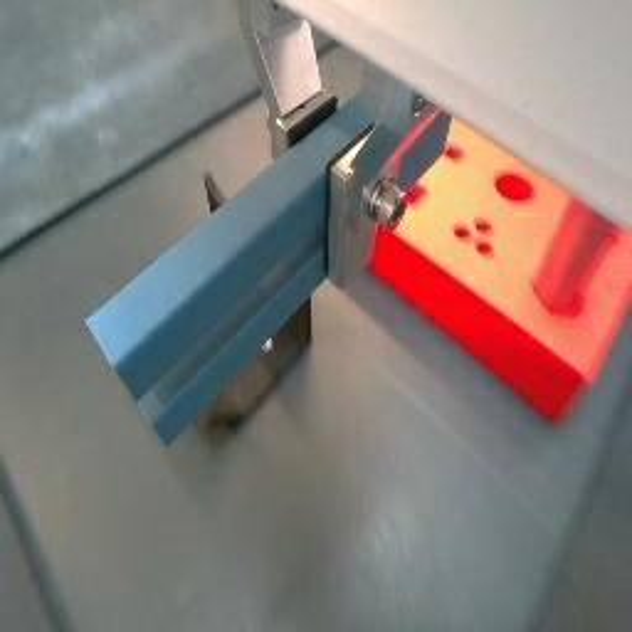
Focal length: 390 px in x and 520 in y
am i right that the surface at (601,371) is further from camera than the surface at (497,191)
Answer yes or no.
No
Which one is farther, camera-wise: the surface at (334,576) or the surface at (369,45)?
surface at (334,576)
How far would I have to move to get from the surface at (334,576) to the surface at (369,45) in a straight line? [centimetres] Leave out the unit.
23.5
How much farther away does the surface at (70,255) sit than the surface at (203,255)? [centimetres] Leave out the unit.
28.5
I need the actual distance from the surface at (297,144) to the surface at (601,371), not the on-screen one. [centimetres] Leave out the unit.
31.2
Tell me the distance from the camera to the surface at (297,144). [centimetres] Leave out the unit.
13.3
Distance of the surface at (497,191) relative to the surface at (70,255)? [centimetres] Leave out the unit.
42.9
